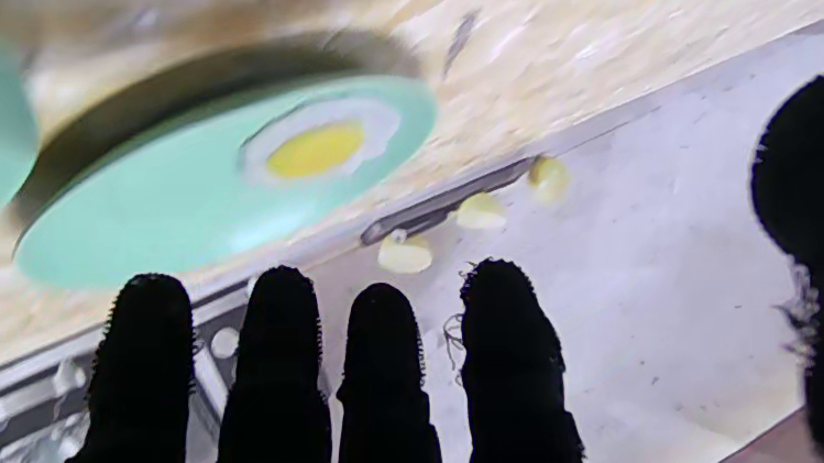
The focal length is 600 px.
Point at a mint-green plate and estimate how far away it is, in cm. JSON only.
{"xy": [165, 210], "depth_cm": 25.7}
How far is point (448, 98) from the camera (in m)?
0.326
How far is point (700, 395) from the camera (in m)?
0.526
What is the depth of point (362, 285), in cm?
49.8
